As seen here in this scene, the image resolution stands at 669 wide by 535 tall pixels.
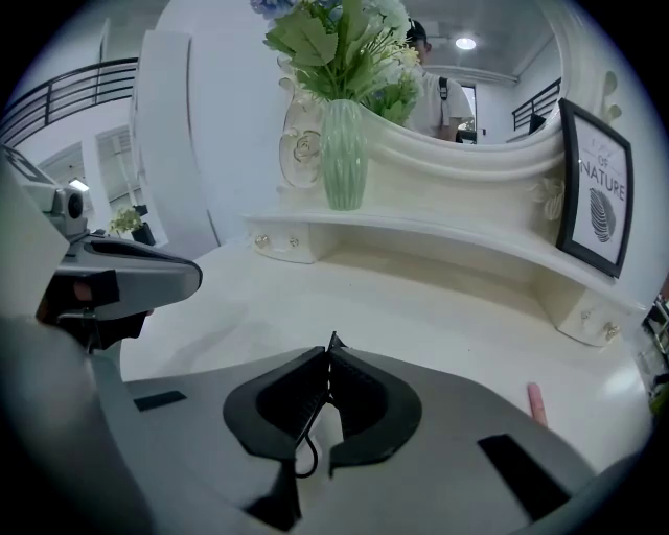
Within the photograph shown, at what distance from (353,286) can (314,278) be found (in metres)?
0.060

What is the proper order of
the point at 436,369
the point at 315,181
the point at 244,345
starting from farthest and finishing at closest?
the point at 315,181, the point at 244,345, the point at 436,369

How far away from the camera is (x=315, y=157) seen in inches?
9.97

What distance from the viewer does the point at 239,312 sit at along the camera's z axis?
0.177m

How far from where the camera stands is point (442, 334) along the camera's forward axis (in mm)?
133

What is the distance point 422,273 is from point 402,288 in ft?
0.180

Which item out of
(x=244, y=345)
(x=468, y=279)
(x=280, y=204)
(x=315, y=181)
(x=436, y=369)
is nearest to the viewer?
(x=436, y=369)

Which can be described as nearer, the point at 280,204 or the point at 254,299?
the point at 254,299

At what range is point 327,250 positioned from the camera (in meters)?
0.285

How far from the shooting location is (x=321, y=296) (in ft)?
0.643

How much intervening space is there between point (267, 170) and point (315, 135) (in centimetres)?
20.8

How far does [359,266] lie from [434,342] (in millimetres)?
150

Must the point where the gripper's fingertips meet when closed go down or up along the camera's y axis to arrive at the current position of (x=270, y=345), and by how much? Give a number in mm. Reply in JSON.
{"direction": "down", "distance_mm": 21}

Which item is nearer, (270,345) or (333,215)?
(270,345)

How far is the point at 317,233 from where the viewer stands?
246mm

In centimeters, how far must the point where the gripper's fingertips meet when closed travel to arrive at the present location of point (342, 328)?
5.0

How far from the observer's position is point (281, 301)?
0.192 meters

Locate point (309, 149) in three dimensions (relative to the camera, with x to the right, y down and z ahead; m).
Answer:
(-0.041, -0.215, 0.243)

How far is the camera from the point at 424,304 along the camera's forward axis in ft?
0.559

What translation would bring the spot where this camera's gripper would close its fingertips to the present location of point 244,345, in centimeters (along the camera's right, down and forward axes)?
(-8.3, 2.4, 3.3)

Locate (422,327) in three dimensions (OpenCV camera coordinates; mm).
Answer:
(92, 60, 144)

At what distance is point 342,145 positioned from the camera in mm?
138

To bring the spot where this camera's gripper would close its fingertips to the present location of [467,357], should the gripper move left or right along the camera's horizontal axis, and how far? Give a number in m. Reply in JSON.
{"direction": "right", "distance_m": 0.131}

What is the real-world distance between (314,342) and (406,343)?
8.7 centimetres

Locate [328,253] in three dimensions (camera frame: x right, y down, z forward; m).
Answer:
(-0.007, -0.030, 0.290)

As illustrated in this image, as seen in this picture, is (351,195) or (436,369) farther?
(351,195)
